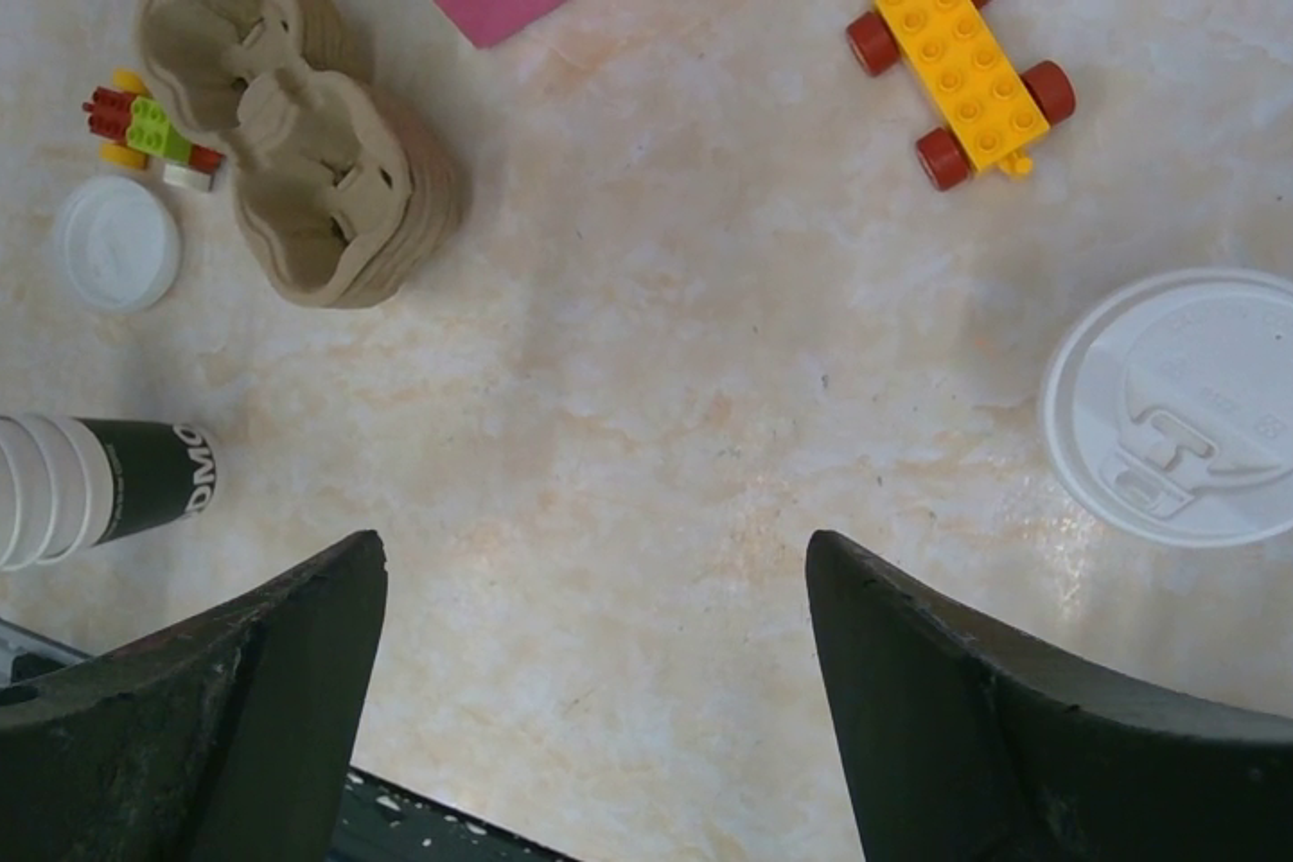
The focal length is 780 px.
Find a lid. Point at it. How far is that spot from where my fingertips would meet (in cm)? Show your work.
Where the fingertips would meet: pixel (595, 543), depth: about 14.9 cm
Lid: pixel (1211, 378), depth: about 23.6 cm
Forward = object depth - fingertip depth = 23.6 - 14.9 = 8.7 cm
Right of the fingertips: about 18.7 cm
Down from the fingertips: about -3.8 cm
Total distance = sqrt(forward^2 + right^2 + down^2) = sqrt(8.7^2 + 18.7^2 + (-3.8)^2) = 21.0 cm
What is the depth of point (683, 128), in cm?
40.8
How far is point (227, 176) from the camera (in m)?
0.518
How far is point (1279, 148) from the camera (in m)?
0.321
